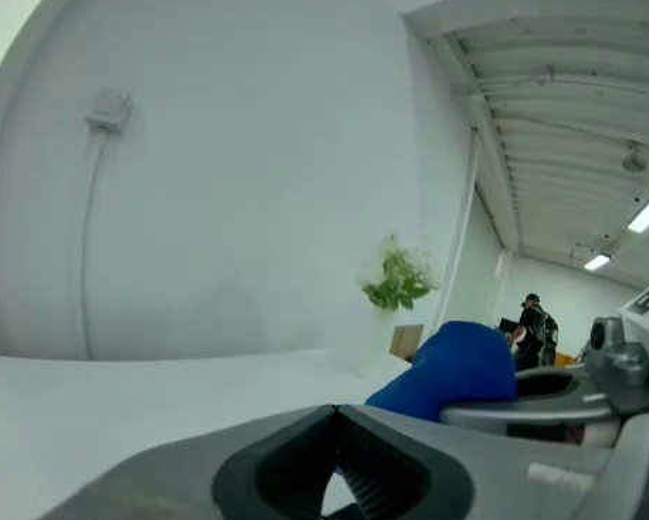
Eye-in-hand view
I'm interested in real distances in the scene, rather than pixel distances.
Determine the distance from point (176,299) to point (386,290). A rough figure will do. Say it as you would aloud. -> Fifty centimetres
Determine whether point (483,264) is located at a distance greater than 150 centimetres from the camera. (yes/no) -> Yes
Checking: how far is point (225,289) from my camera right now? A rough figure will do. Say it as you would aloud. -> Fifty-five centimetres
